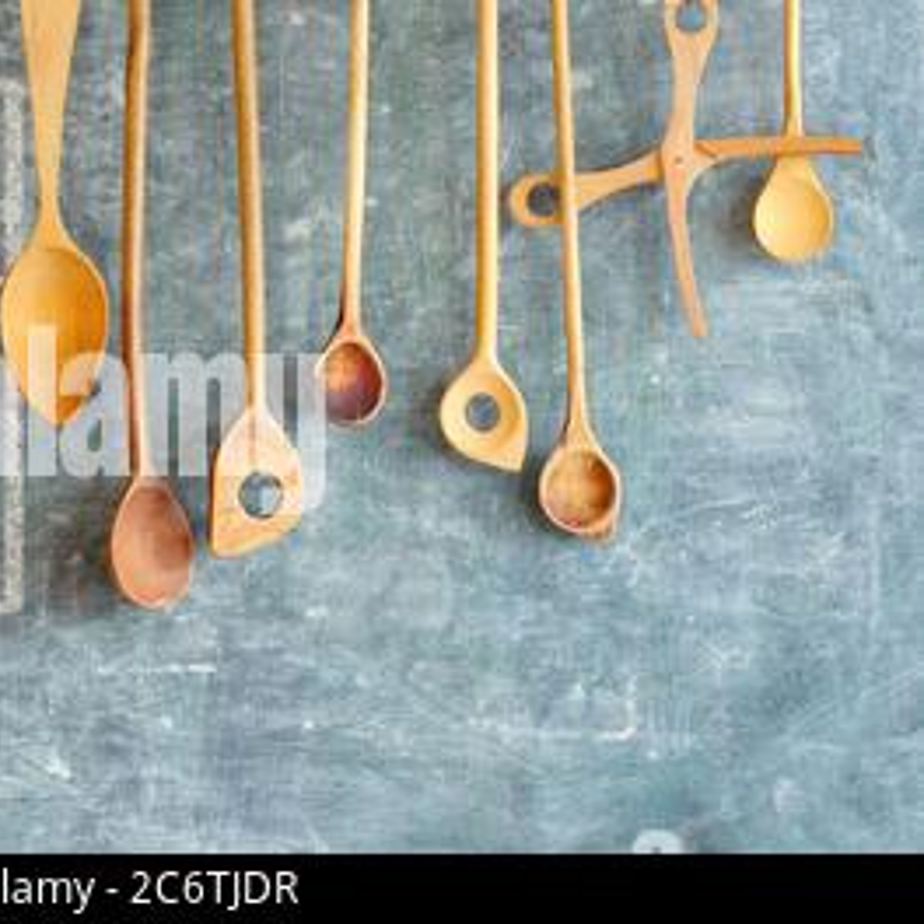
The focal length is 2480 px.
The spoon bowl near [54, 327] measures 0.05m across.
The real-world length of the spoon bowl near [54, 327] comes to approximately 0.09m.
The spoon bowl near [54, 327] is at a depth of 1.23m.
